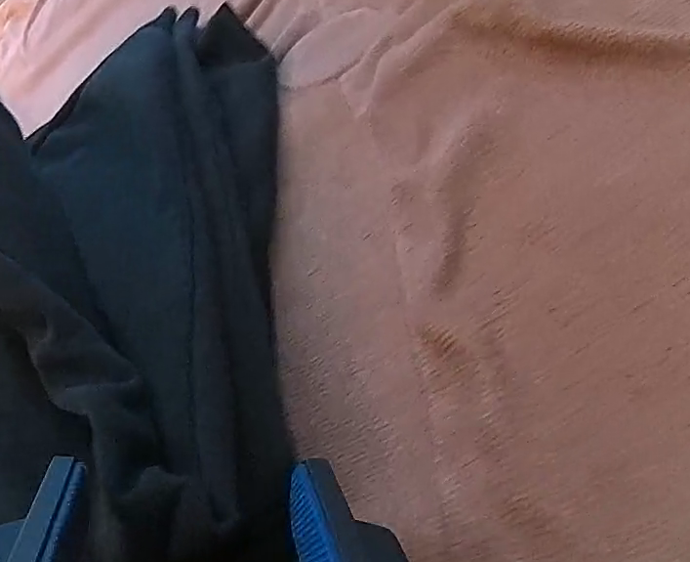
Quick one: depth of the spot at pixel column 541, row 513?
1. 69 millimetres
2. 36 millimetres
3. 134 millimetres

3

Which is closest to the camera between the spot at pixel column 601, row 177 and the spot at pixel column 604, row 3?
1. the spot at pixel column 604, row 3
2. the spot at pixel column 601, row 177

2

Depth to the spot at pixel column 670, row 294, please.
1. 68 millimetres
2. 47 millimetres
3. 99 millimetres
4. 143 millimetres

4

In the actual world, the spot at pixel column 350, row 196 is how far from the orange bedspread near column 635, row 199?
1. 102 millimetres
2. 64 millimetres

1

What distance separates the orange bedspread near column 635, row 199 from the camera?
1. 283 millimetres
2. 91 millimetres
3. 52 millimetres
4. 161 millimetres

4

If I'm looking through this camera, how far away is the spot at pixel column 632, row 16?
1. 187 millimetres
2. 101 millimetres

1

